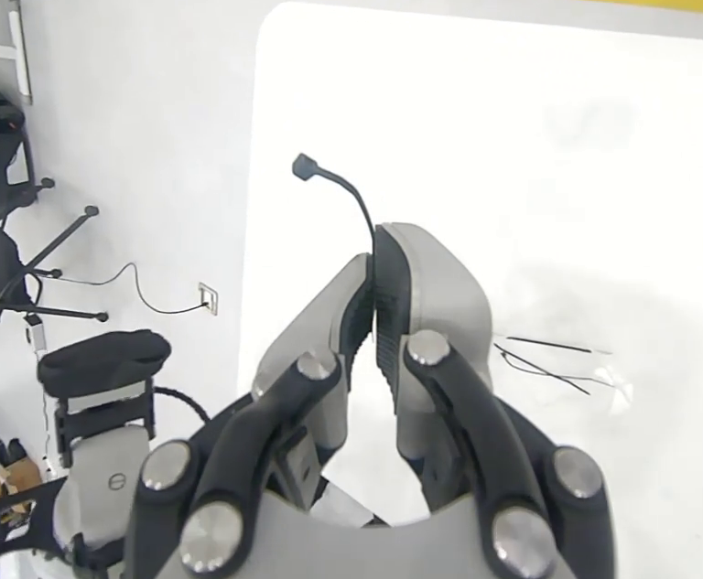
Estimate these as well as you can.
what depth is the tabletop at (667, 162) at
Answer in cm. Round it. 27 cm
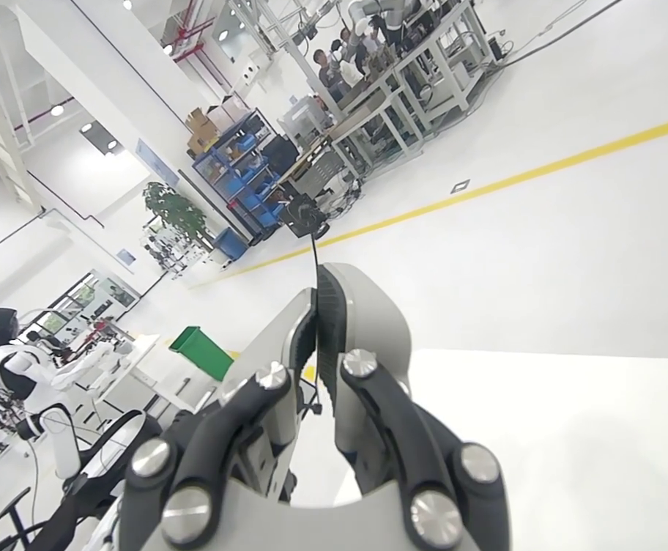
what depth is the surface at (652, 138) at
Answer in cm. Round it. 158 cm
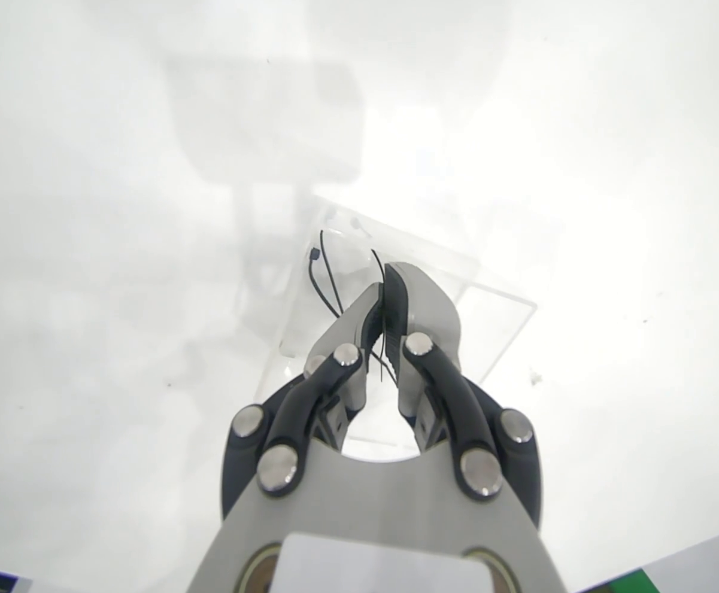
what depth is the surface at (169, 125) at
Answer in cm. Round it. 10 cm
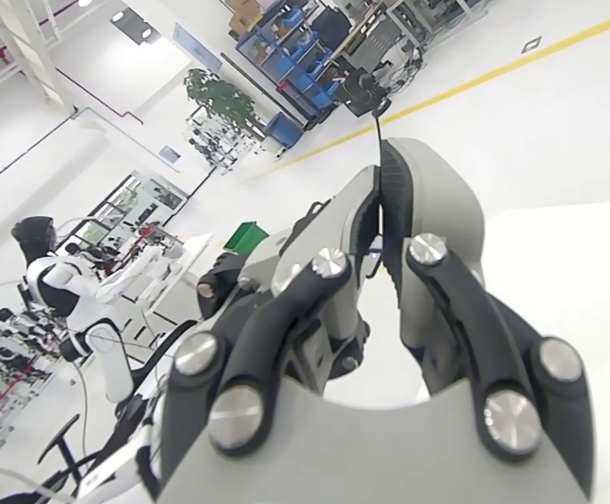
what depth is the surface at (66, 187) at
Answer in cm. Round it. 799 cm
